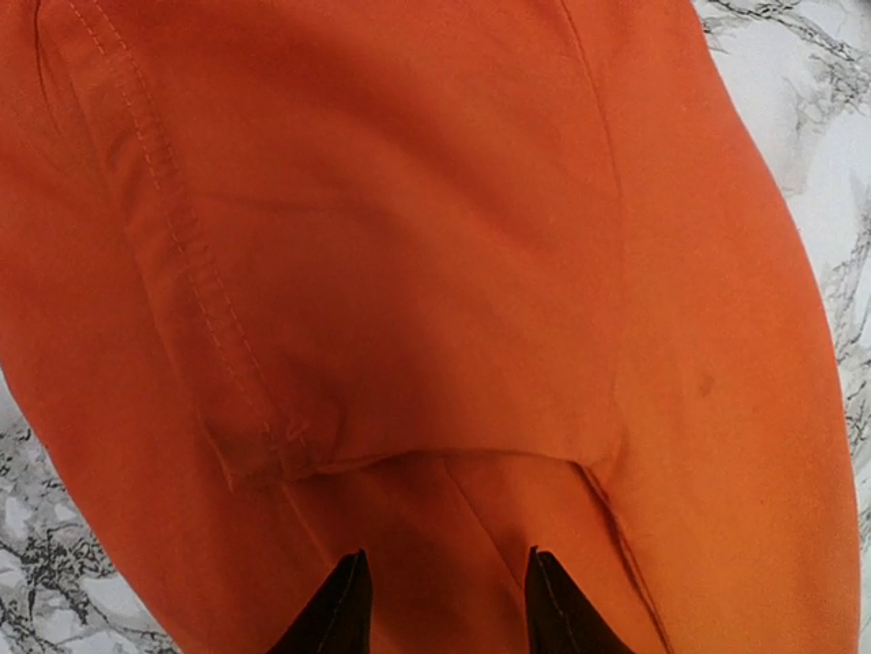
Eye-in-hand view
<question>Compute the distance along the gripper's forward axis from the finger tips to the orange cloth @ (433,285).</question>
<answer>Close to 3.7 cm.</answer>
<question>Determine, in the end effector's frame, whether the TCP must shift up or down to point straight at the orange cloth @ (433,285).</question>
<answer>It's up in the gripper's frame.</answer>
